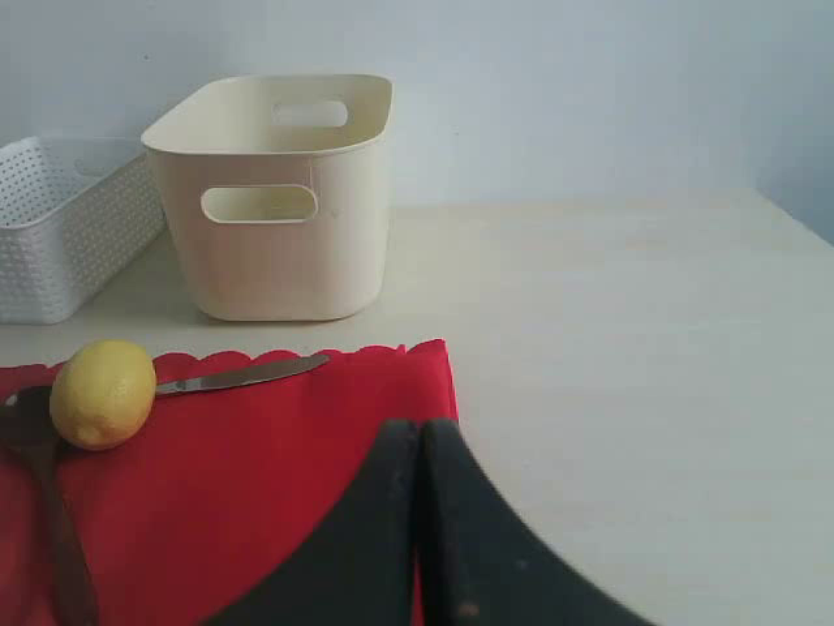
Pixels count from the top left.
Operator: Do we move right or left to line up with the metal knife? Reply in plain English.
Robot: The lateral correction needed for the metal knife is to the left.
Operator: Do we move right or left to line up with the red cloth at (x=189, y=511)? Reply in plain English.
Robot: The lateral correction needed for the red cloth is to the left.
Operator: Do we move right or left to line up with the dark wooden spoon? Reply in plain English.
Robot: The lateral correction needed for the dark wooden spoon is to the left.
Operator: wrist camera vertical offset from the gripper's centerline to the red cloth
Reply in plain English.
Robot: On the wrist cam picture, the red cloth is away from where the fingers aim, vertically, by 15.8 centimeters down.
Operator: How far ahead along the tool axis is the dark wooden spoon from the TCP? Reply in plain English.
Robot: In the gripper's forward direction, the gap from the tips to the dark wooden spoon measures 23.1 centimeters.
